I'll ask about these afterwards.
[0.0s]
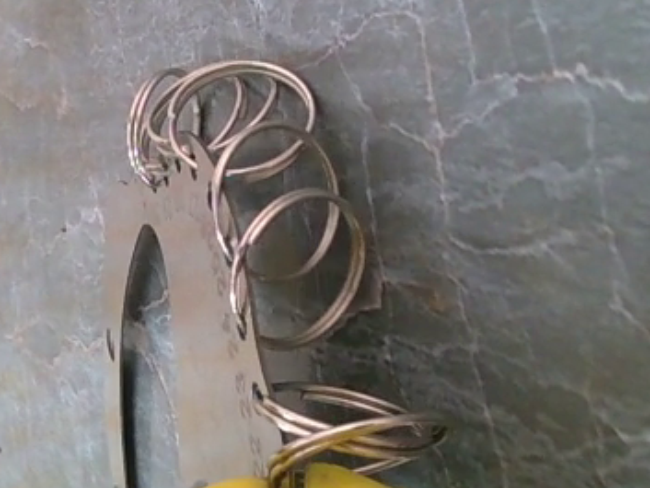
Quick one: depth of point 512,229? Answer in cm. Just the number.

8.7

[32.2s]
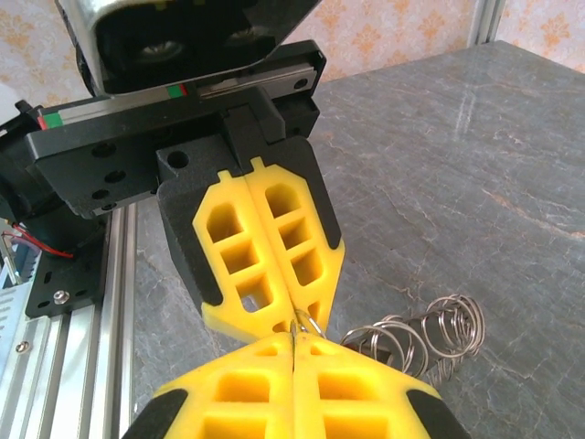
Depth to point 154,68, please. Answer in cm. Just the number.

8.9

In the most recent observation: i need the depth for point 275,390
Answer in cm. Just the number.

6.5

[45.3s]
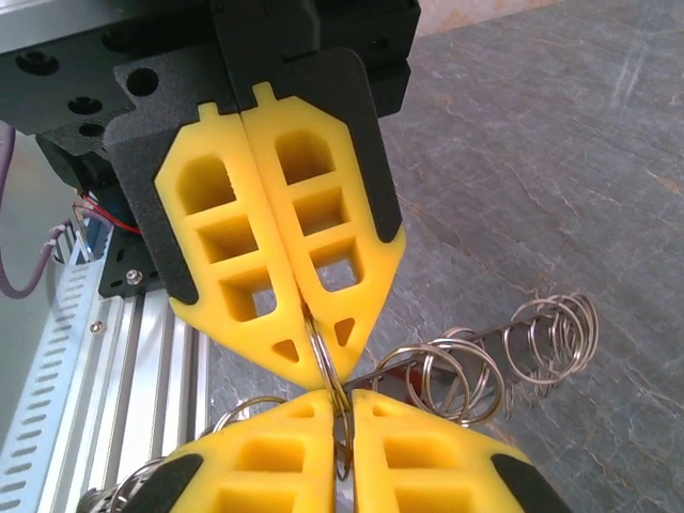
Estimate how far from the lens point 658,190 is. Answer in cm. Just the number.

34.2

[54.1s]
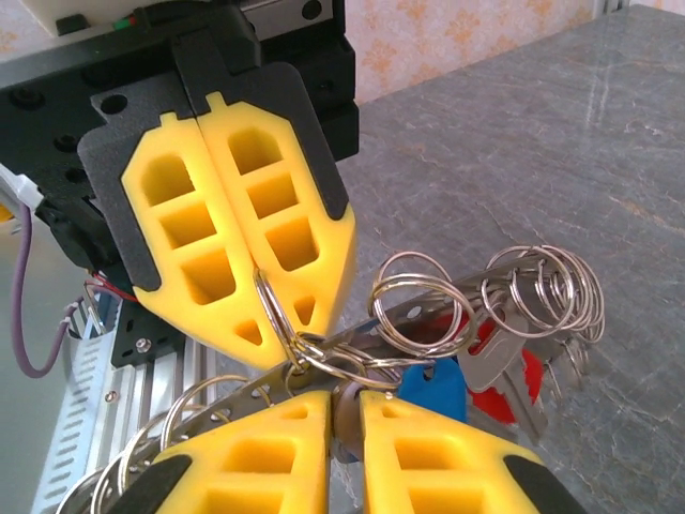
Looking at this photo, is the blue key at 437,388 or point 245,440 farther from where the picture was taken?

blue key at 437,388

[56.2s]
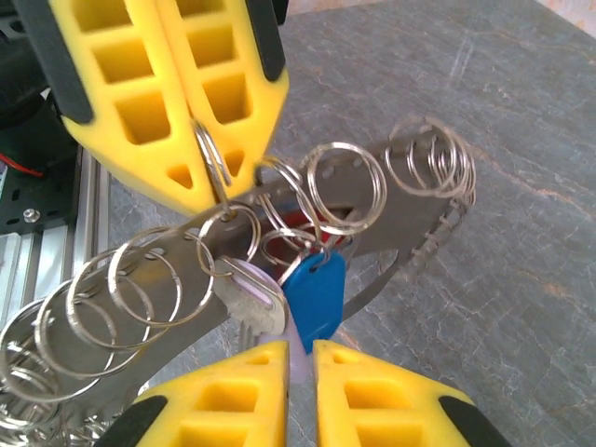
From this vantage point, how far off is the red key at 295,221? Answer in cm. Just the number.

9.6

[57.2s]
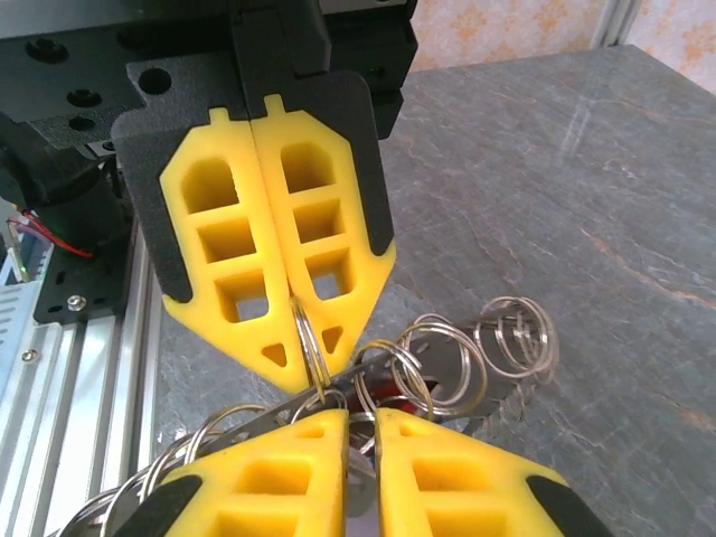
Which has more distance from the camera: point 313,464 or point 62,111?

point 62,111

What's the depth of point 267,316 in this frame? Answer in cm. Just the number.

9.4

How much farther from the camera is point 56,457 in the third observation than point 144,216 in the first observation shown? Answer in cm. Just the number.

11.4

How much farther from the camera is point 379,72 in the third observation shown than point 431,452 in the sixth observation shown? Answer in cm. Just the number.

5.8

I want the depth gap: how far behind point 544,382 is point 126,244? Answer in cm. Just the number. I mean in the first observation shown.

9.3

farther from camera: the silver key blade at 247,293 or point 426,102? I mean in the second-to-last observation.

point 426,102

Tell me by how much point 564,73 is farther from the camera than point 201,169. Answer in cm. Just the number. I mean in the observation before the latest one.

40.9

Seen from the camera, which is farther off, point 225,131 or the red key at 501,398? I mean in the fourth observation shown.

red key at 501,398

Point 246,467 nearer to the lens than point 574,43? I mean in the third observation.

yes

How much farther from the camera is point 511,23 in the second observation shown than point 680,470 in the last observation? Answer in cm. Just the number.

41.4

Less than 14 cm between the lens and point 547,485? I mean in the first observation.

yes

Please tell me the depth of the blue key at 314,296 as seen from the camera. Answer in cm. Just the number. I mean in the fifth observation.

10.8

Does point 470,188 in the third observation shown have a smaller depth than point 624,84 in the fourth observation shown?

yes

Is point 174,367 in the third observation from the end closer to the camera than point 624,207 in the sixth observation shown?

yes

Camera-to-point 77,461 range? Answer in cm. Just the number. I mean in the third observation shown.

27.7

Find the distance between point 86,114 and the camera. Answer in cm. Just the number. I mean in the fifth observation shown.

7.7

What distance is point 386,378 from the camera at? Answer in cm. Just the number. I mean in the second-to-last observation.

7.1

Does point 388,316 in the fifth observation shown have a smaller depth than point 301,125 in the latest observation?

no

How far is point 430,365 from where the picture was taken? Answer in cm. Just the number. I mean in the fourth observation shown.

10.3

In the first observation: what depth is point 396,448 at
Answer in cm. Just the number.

9.7

